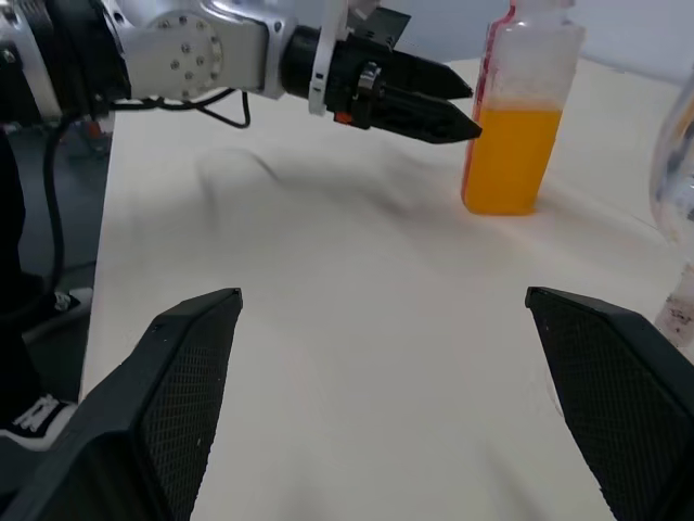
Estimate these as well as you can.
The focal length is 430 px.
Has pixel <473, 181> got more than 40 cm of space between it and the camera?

no

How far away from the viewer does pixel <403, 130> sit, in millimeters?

About 292 mm from the camera.

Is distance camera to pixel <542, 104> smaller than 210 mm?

no

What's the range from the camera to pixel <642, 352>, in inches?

Somewhere near 2.7 in.

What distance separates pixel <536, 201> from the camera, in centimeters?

The depth is 34.1 cm.

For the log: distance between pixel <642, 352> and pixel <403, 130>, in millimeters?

About 248 mm apart.

